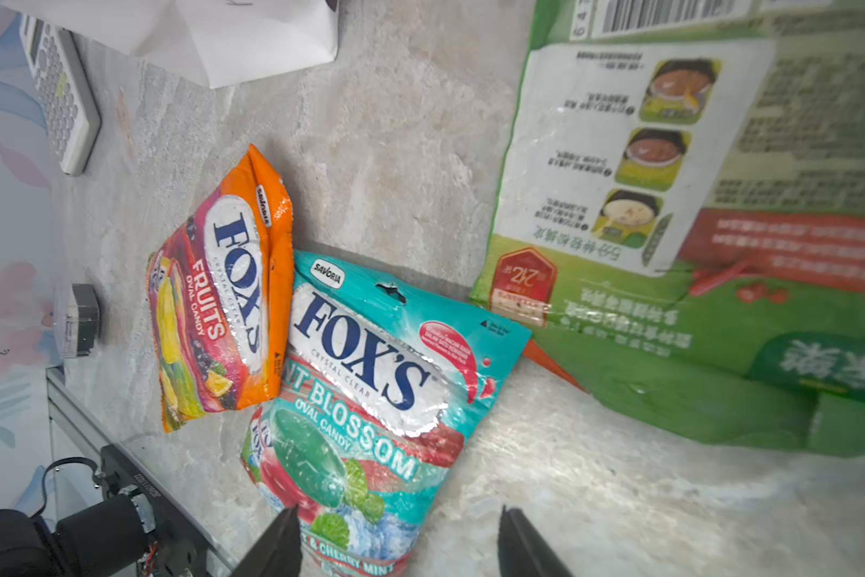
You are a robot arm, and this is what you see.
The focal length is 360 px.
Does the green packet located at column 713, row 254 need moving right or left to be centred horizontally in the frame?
left

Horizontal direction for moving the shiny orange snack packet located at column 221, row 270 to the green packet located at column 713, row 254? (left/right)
right

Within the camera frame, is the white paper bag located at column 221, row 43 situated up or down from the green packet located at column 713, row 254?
up

